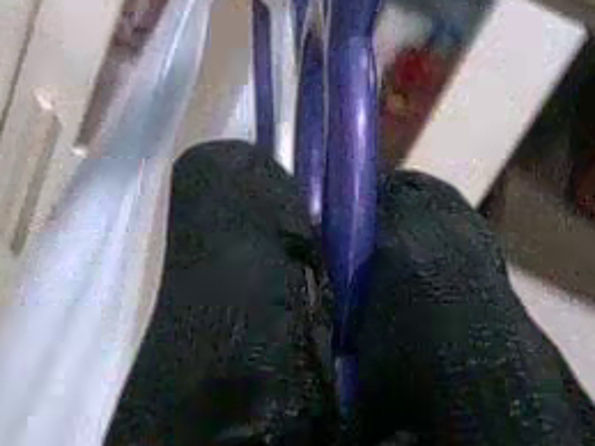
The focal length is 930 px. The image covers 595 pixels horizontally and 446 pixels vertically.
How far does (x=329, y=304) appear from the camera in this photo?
77 millimetres

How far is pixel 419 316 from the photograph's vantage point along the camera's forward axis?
0.239 ft

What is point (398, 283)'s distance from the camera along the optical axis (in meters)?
0.08

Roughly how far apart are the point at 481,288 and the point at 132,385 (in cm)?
2.8

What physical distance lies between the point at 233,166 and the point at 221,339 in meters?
0.02

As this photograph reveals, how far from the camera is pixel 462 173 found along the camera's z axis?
0.70 m

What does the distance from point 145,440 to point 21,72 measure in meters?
0.69

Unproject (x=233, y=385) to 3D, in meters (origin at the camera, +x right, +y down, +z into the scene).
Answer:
(-0.004, 0.011, 0.064)

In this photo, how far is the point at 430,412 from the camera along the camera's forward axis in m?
0.07

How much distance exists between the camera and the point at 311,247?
3.10 inches

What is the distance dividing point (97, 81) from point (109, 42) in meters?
0.04

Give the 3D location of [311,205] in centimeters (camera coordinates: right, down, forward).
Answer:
(0.1, -0.2, 8.6)

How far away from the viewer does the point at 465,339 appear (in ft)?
0.23

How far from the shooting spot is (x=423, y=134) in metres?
0.69

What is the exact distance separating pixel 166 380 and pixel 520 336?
0.03 m

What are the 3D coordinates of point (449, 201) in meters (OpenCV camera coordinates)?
(0.014, -0.002, 0.087)

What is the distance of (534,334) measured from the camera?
0.237ft
